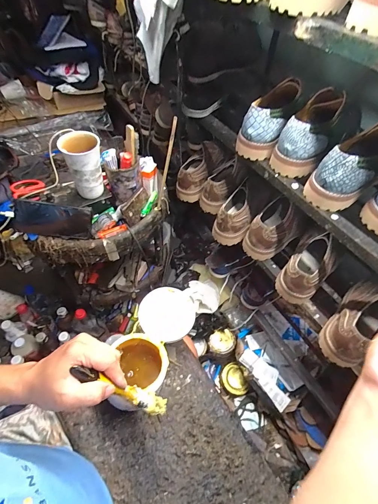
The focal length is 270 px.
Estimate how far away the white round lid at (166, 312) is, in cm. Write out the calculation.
Edge pixels: (137, 315), (196, 315)
Physical size across the line of sight ≈ 11.4 cm
Size in the image = 196 − 137 = 59 px
Distance from the camera = focal length × physical size ÷ size in the image = 270 × 11.4 ÷ 59 = 52.2 cm
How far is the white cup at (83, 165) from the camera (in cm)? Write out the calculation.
Edge pixels: (71, 131), (100, 196)
Physical size across the line of sight ≈ 17.2 cm
Size in the image = √((100 − 71)² + (196 − 131)²) = 71 px
Distance from the camera = focal length × physical size ÷ size in the image = 270 × 17.2 ÷ 71 = 65.4 cm
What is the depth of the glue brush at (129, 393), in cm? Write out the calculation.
Edge pixels: (73, 366), (166, 411)
Physical size across the line of sight ≈ 13.8 cm
Size in the image = √((166 − 73)² + (411 − 366)²) = 103 px
Distance from the camera = focal length × physical size ÷ size in the image = 270 × 13.8 ÷ 103 = 36.2 cm
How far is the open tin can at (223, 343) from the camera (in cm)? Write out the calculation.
Edge pixels: (208, 341), (236, 341)
Physical size across the line of sight ≈ 10.4 cm
Size in the image = 236 − 208 = 28 px
Distance from the camera = focal length × physical size ÷ size in the image = 270 × 10.4 ÷ 28 = 100.3 cm
